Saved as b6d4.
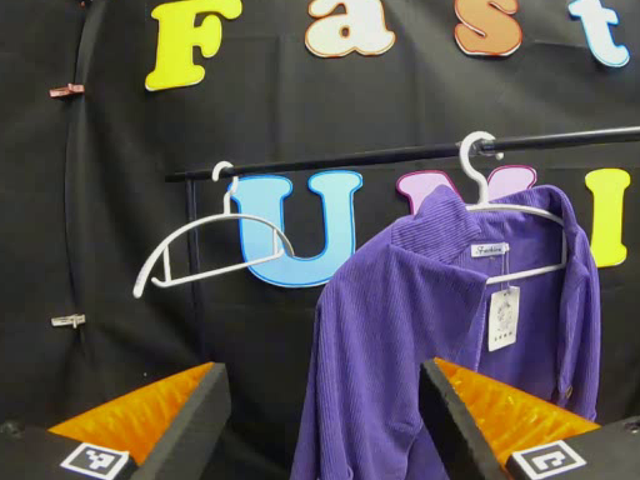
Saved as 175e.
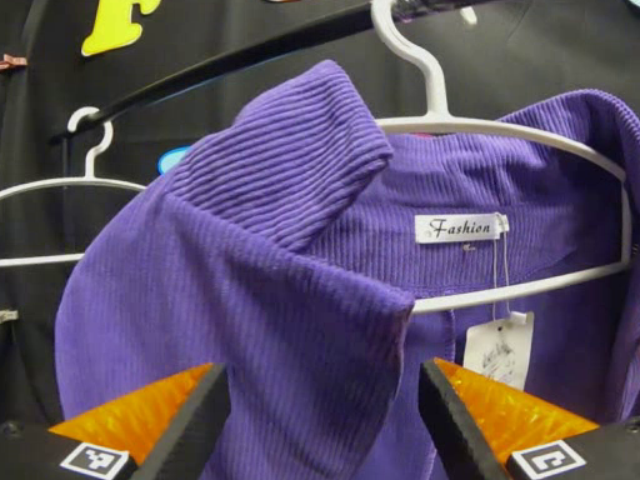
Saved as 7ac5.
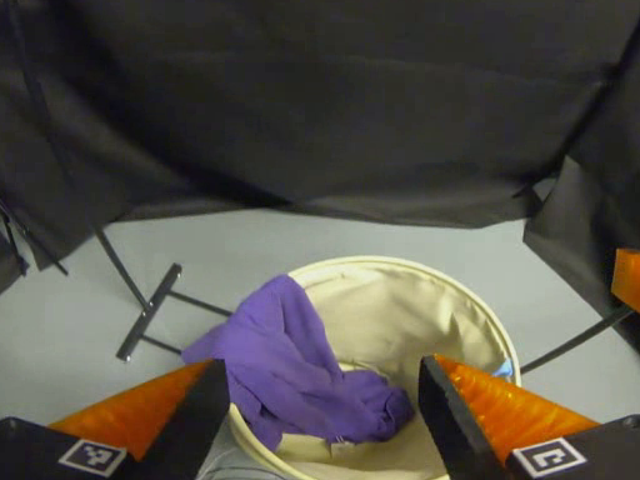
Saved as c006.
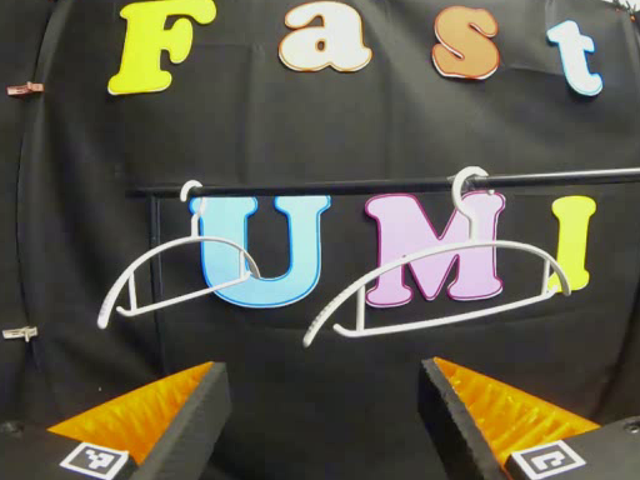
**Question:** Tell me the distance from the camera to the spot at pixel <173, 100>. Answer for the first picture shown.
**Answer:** 957 mm

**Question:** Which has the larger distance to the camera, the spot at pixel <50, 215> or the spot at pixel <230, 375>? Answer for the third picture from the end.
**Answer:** the spot at pixel <50, 215>

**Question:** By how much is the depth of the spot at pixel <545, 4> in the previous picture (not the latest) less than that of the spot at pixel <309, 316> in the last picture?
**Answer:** 362 mm

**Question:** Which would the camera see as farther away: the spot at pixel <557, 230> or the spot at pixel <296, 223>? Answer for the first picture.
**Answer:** the spot at pixel <296, 223>

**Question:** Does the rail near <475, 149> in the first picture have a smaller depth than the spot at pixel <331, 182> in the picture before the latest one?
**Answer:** yes

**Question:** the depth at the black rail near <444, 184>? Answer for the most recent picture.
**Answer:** 436 mm

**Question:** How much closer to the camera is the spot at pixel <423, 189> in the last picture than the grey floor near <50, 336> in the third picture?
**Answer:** 447 mm

